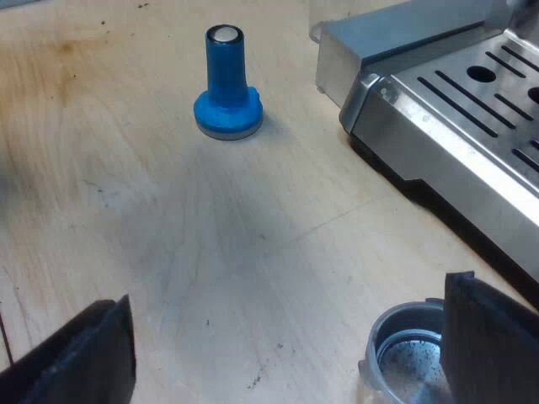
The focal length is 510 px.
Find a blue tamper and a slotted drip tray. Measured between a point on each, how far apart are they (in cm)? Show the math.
Blue tamper: at (228, 85), depth ~ 35.4 cm
Slotted drip tray: at (472, 110), depth ~ 31.4 cm
Gap across the image ~ 15.4 cm
Depth gap = 35.4 - 31.4 = 4.0 cm
Total distance = sqrt(gap across the image**2 + depth gap**2) = sqrt(15.4**2 + 4.0**2) = 15.9 cm
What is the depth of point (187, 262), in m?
0.300
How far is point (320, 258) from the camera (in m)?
0.306
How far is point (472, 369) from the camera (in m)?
0.096
